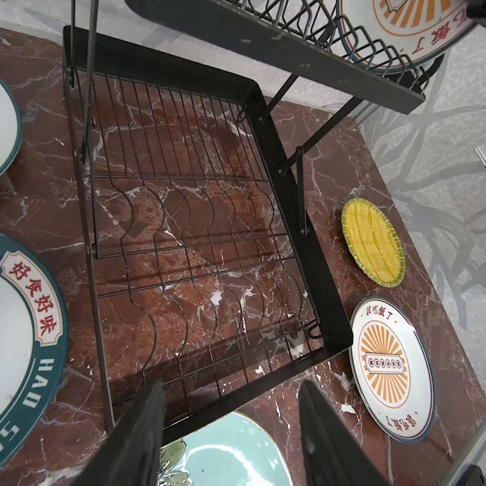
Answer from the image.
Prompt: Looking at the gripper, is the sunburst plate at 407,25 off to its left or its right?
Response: Going by the photo, right.

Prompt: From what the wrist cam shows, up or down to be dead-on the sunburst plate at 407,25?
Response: Up, as the camera sees it.

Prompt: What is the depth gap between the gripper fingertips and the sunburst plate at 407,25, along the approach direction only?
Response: 22.9 centimeters more.

